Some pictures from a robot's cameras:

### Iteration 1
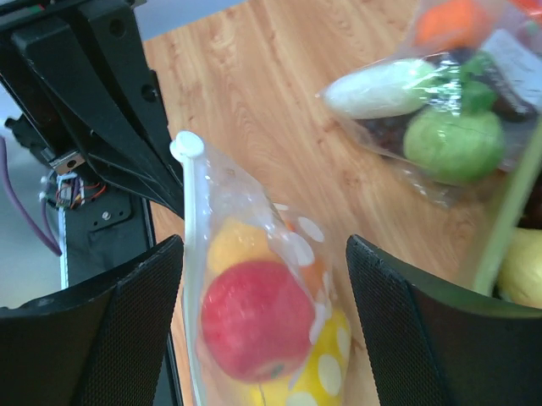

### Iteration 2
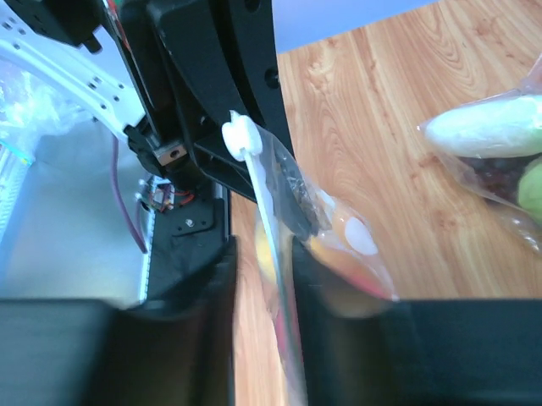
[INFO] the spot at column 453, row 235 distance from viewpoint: 0.373m
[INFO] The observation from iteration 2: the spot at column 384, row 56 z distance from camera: 0.544m
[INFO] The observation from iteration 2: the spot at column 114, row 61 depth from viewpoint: 0.402m
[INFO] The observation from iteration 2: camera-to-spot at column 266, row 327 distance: 0.391m
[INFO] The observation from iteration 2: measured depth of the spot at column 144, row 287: 0.468m
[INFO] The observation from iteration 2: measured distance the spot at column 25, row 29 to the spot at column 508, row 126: 0.516m
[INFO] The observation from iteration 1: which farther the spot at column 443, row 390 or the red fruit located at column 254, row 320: the red fruit located at column 254, row 320
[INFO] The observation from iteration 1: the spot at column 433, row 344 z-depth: 0.074m
